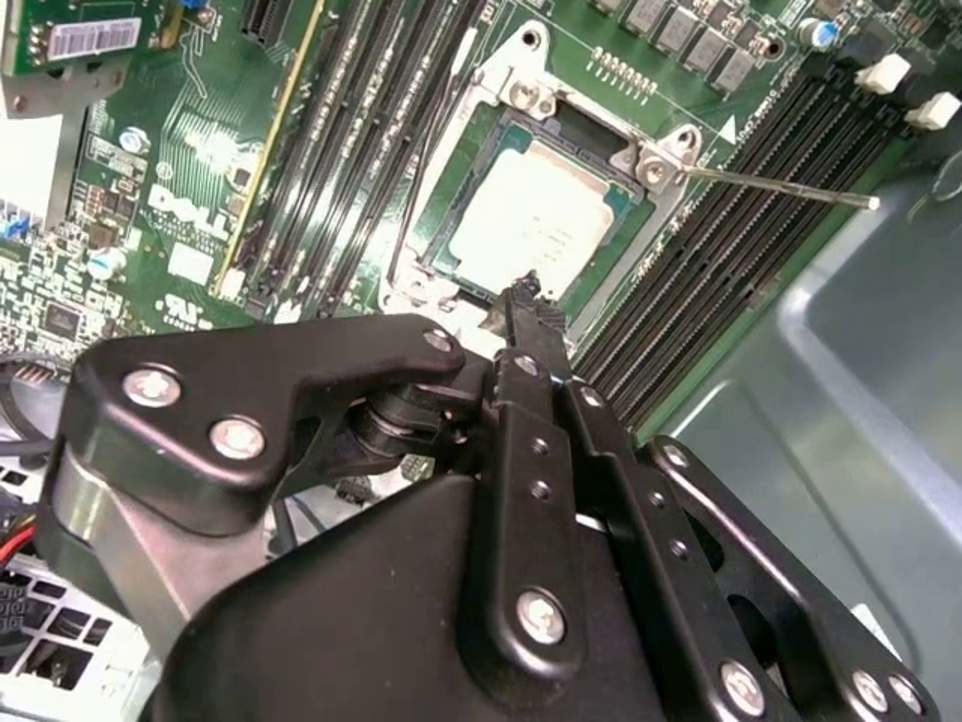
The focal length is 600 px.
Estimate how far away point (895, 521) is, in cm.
14.2
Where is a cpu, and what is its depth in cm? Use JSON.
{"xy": [528, 224], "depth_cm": 18.8}
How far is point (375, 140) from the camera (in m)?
0.180
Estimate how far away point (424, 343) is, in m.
0.112
